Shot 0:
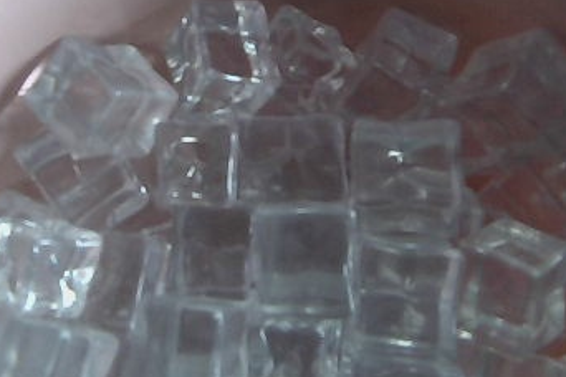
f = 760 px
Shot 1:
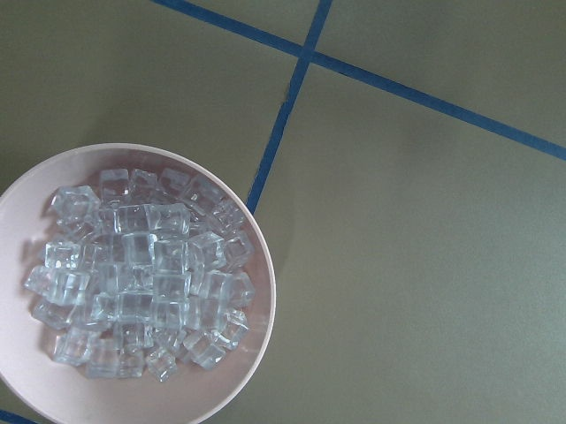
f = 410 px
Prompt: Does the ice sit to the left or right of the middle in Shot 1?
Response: left

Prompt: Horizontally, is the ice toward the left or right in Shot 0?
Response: left

